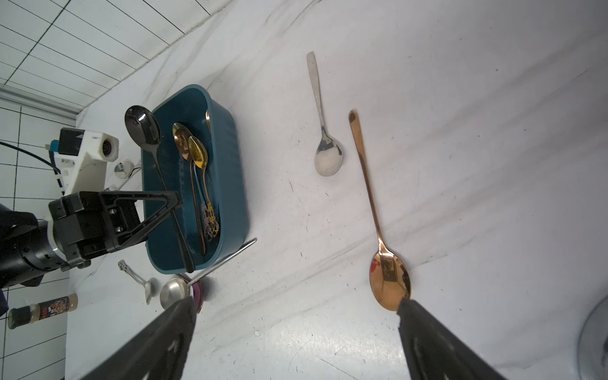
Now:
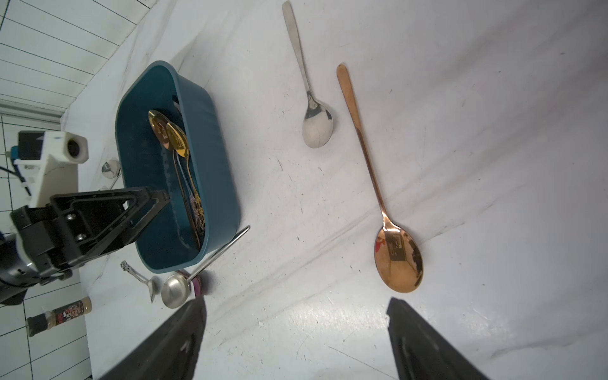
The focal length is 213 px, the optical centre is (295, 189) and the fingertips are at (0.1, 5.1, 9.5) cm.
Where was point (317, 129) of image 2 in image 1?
[328, 160]
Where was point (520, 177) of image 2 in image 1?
[493, 221]
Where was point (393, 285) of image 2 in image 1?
[385, 303]
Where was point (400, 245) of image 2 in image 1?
[392, 268]
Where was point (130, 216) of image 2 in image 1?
[160, 215]
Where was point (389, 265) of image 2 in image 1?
[382, 285]
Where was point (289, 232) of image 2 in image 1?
[293, 248]
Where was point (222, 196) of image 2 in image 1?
[236, 208]
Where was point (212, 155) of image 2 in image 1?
[231, 171]
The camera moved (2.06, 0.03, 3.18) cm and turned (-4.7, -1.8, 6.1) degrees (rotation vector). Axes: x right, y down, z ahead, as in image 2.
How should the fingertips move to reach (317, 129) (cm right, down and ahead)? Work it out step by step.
Match in image 1: (328, 160)
Lens distortion: small
Corrected for the turn = (328, 160) rotated by (4.7, 1.8, -6.1) degrees = (331, 138)
Parallax in x = 331 - 317 = 14 px
Pixels from centre = 331 - 295 = 36 px
Depth = (focal length * move right - pixels from centre * move ahead) / parallax = (213 * 2.06 - 36 * 3.18) / 14 = (438.78 - 114.48) / 14 = 324.3 / 14 = 23.2 cm
Right of the camera: about 2.4 cm
Down from the camera: about -6.1 cm
From the fingertips = (right, down, depth) - fingertips = (2.4, -6.1, 23.2) - (0.1, 5.1, 9.5) = (2.3, -11.2, 13.7) cm
If I closed now, would that point be between the fingertips? no
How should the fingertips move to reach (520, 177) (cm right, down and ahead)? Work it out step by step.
Match in image 1: (493, 221)
Lens distortion: small
Corrected for the turn = (493, 221) rotated by (4.7, 1.8, -6.1) degrees = (506, 182)
Parallax in x = 506 - 520 = -14 px
Pixels from centre = 506 - 295 = 211 px
Depth = (focal length * move right - pixels from centre * move ahead) / parallax = (213 * 2.06 - 211 * 3.18) / (-14) = (438.78 - 670.98) / (-14) = -232.2 / (-14) = 16.6 cm
Right of the camera = (x - centre x) * depth / focal length = (520 - 295) * 16.6 / 213 = 17.5 cm
Down from the camera = (y - centre y) * depth / focal length = (177 - 189) * 16.6 / 213 = -0.9 cm
From the fingertips = (right, down, depth) - fingertips = (17.5, -0.9, 16.6) - (0.1, 5.1, 9.5) = (17.4, -6.0, 7.1) cm
If I closed now, would that point be between the fingertips? no
